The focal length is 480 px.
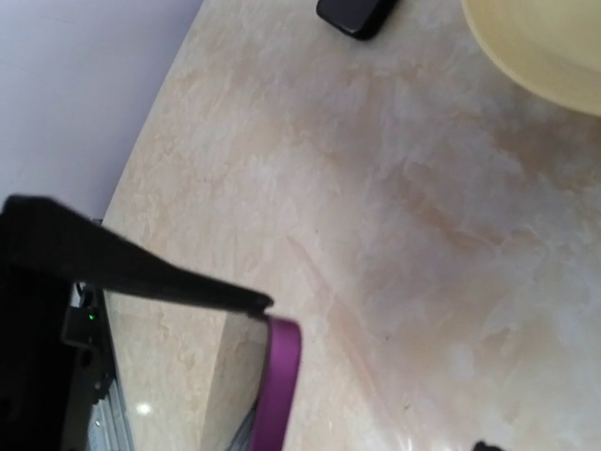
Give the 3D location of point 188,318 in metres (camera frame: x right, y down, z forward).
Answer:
(-0.096, 0.083, 0.418)

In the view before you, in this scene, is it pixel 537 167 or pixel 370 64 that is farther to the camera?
pixel 370 64

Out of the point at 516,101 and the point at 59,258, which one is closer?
the point at 59,258

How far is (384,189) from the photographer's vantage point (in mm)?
268

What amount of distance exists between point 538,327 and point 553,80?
10.1cm

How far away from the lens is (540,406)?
172 millimetres

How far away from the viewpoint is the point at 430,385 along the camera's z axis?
215mm

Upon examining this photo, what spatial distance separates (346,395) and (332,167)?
14.1 cm

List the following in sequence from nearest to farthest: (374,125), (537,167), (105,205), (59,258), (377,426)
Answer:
(59,258) → (537,167) → (377,426) → (374,125) → (105,205)

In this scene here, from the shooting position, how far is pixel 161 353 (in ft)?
1.464

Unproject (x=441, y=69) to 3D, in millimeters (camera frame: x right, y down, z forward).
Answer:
(81, -87, 253)

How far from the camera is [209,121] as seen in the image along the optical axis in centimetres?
47.8

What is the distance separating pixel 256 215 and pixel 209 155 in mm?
123

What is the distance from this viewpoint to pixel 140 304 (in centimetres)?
51.6

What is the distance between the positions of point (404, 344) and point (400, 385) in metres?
0.021

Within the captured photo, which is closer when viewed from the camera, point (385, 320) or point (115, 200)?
point (385, 320)

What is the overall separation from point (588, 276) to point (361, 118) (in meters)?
0.171

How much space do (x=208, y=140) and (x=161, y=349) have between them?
21.2 centimetres

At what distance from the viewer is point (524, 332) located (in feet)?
0.608

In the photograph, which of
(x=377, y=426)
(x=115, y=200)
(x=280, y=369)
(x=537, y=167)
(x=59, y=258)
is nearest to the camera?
(x=280, y=369)

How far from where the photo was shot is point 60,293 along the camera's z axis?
0.164m

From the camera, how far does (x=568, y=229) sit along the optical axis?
0.590 feet

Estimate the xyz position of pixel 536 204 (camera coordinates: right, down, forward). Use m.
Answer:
(0.104, -0.009, 0.194)
